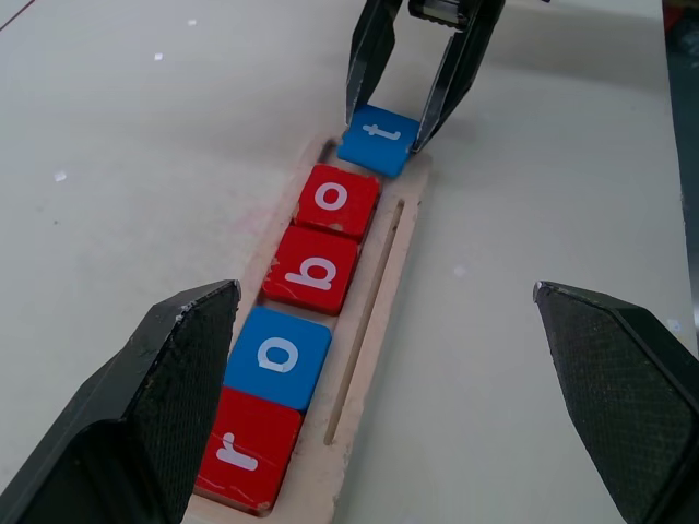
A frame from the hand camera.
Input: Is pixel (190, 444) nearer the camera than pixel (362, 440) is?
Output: Yep
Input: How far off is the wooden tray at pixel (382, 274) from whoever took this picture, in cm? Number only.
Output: 18.1
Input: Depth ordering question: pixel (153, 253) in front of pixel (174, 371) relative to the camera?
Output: Nope
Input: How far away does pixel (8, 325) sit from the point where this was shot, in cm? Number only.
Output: 16.8
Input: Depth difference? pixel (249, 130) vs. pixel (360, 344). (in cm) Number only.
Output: 5.6
